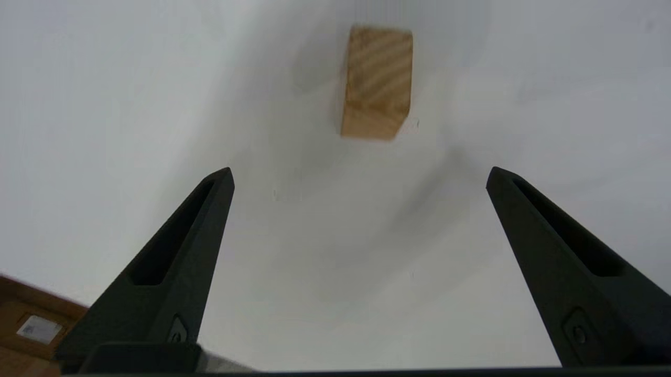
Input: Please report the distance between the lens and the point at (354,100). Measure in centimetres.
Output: 12.9
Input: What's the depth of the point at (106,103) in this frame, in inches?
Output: 6.2
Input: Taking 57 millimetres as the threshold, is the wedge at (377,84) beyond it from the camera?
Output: Yep.
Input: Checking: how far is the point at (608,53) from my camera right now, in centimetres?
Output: 13.7
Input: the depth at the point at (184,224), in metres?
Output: 0.095
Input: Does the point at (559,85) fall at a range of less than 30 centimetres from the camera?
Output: Yep.
